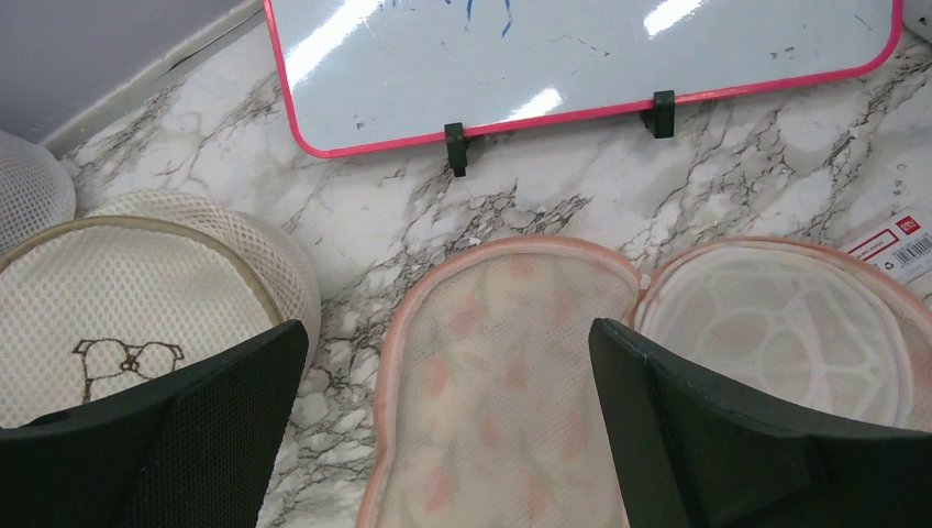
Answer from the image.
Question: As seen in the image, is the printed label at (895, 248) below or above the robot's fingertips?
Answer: Above

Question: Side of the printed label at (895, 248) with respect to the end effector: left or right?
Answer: Right

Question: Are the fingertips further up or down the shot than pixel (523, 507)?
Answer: Up

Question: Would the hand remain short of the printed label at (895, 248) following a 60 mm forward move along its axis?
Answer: Yes

